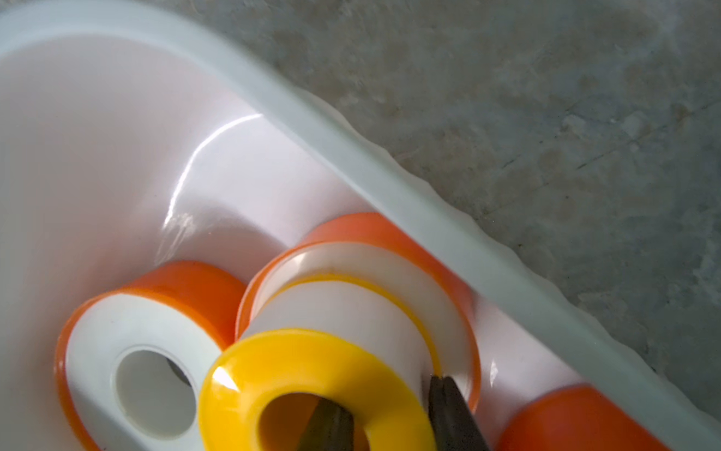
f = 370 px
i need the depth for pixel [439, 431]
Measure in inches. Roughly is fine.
3 inches.
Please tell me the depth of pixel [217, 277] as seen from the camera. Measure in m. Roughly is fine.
Around 0.13 meters.
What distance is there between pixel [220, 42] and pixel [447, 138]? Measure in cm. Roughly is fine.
My estimate is 8 centimeters.
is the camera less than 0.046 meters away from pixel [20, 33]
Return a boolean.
false
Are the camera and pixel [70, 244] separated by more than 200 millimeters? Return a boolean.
false
